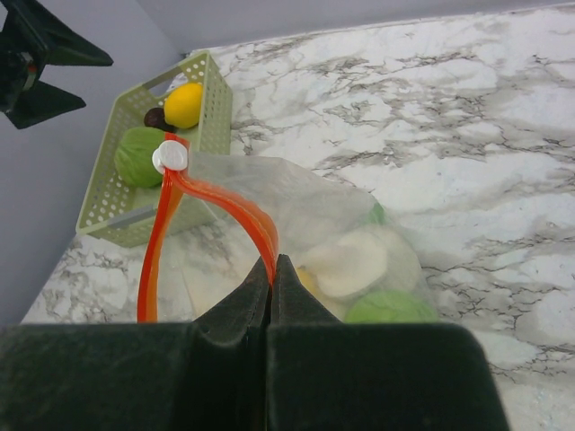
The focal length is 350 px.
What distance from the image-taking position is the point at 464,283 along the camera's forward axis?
0.324 meters

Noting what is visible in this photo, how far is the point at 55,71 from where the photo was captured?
0.619 m

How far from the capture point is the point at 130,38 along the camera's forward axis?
72.1 centimetres

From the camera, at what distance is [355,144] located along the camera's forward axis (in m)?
0.455

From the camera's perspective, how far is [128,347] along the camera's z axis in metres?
0.032

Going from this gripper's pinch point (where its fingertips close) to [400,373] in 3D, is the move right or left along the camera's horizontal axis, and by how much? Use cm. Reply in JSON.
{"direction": "right", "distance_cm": 1.6}

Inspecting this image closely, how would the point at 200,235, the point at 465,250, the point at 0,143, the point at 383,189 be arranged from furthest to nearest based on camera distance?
the point at 0,143
the point at 200,235
the point at 383,189
the point at 465,250

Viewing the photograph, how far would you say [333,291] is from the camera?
271 mm

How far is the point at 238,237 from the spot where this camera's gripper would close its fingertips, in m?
0.324

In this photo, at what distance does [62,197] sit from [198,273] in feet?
1.239

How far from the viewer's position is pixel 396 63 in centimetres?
49.1

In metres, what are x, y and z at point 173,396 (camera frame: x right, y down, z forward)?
(-0.011, 0.016, 0.032)

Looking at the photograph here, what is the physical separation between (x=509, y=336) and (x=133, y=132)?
0.550m

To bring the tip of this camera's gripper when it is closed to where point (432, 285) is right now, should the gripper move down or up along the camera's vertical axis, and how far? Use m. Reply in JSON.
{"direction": "down", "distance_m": 0.045}

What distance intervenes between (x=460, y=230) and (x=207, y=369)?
1.162 ft

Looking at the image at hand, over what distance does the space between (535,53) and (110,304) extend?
0.645m

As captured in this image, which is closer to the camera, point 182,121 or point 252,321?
point 252,321

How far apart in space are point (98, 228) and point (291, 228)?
27.4 cm

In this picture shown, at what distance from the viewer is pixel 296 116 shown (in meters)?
0.529

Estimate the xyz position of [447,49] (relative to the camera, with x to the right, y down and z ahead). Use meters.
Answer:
(0.209, -0.222, 0.462)

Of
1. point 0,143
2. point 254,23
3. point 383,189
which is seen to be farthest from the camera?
point 254,23

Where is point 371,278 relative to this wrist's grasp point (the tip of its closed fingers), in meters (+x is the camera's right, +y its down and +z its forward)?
(0.070, 0.028, 0.126)

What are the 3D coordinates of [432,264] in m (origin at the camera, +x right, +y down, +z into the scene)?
(0.140, 0.046, 0.345)

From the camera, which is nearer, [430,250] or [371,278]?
[371,278]

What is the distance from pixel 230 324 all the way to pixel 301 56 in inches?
23.38

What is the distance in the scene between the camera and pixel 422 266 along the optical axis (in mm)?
348

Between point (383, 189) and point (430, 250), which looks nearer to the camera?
point (430, 250)
